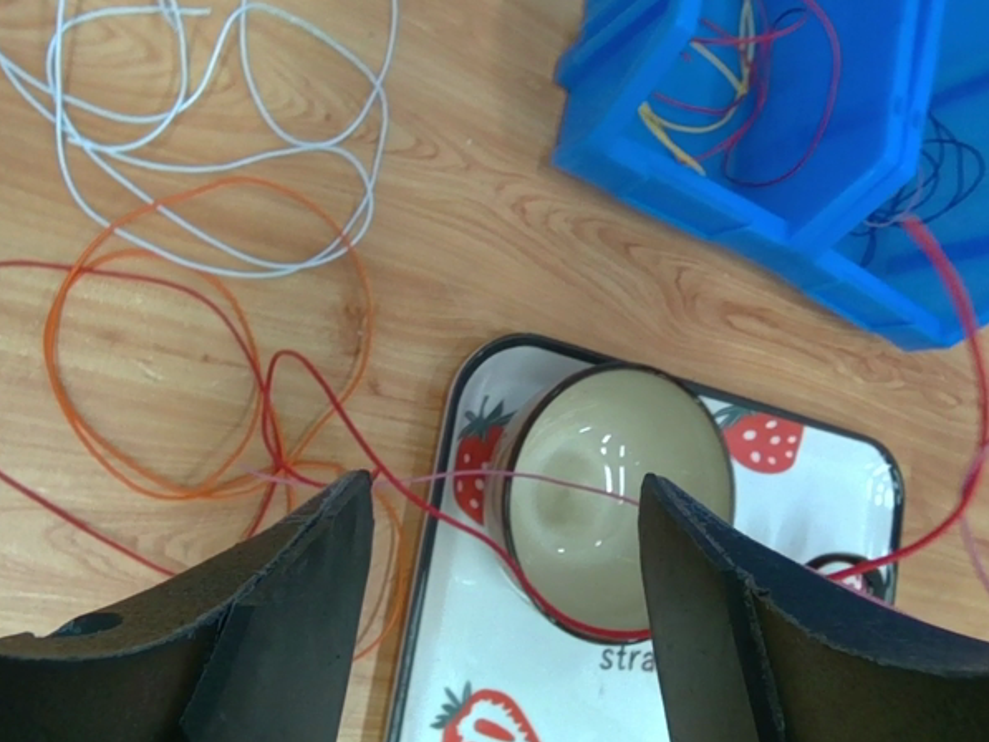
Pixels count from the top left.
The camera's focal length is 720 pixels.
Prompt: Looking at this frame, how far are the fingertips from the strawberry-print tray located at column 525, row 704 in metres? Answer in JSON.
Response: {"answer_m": 0.265}

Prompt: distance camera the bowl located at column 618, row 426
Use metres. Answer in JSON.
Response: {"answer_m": 0.365}

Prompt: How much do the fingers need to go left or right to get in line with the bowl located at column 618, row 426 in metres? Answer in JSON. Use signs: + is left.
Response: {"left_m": -0.055}

